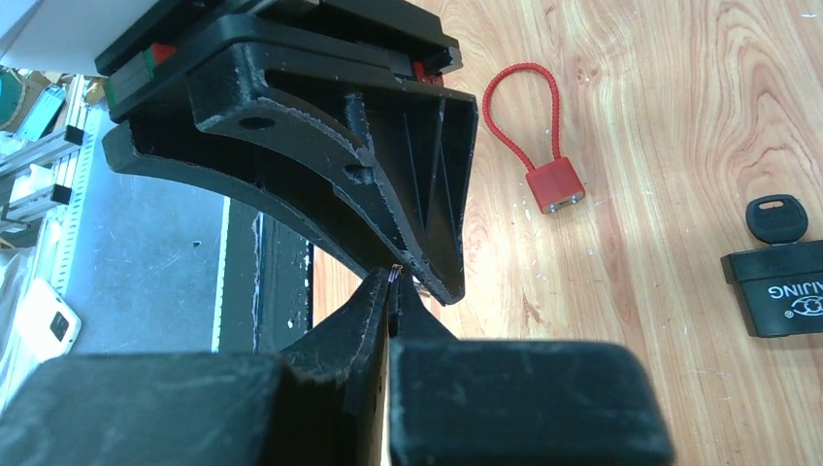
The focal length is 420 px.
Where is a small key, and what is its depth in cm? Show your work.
Location: (775, 213)
Opposite edges: (774, 195), (779, 244)
Size in the image = sqrt((779 - 774)^2 + (244 - 195)^2) = 49 px
Real size ≈ 2.9 cm
Distance from the camera = focal length * real size / size in the image = 420 * 2.9 / 49 = 24.9 cm
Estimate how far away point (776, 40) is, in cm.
27.7
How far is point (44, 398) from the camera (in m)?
0.03
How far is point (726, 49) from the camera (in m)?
0.29
